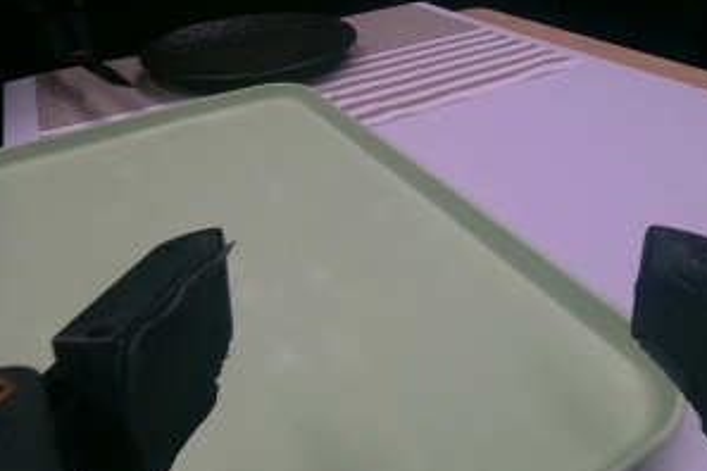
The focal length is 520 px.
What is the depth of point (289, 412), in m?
0.186
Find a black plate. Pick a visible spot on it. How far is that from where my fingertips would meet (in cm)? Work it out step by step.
Where the fingertips would meet: at (428, 251), depth ≈ 11.2 cm
Black plate: at (260, 48), depth ≈ 53.5 cm
Ahead = object depth - fingertip depth = 53.5 - 11.2 = 42.3 cm
Right of the fingertips ≈ -14.0 cm
Down from the fingertips ≈ -18.5 cm
Straight-line distance = √(ahead² + right² + down²) = √(42.3² + (-14.0)² + (-18.5)²) = 48.2 cm
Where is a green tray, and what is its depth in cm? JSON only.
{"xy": [439, 381], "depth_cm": 19.3}
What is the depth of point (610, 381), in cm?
18.9
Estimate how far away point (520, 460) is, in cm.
16.6
